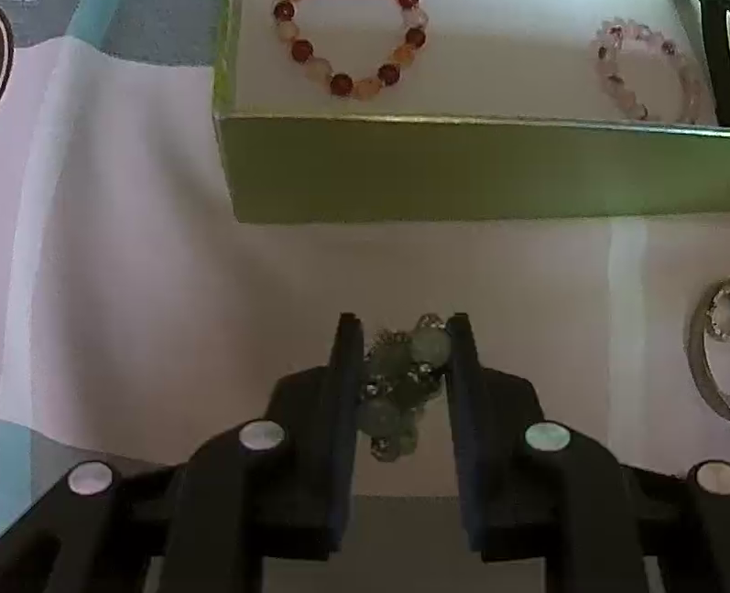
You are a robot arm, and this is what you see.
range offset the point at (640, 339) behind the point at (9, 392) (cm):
3.5
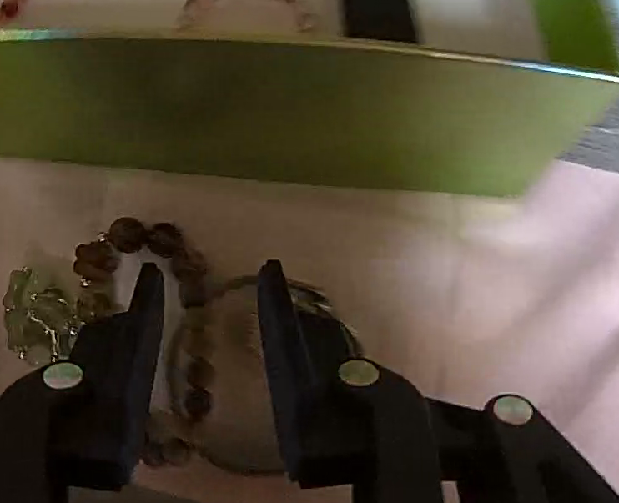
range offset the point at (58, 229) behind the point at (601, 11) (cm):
4.6
